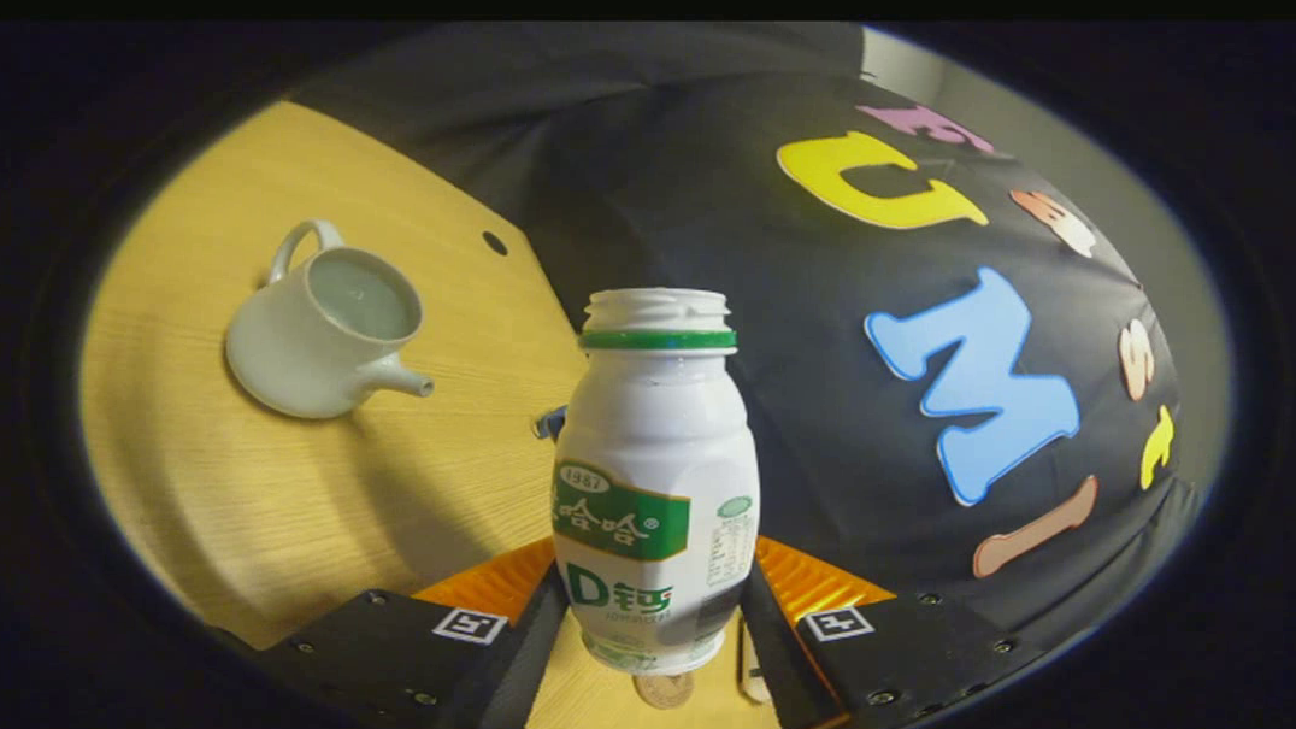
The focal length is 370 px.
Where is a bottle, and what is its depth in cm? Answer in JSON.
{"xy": [657, 488], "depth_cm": 8.1}
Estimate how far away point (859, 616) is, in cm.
6.4
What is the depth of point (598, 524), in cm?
8.8
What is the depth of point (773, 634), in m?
0.078
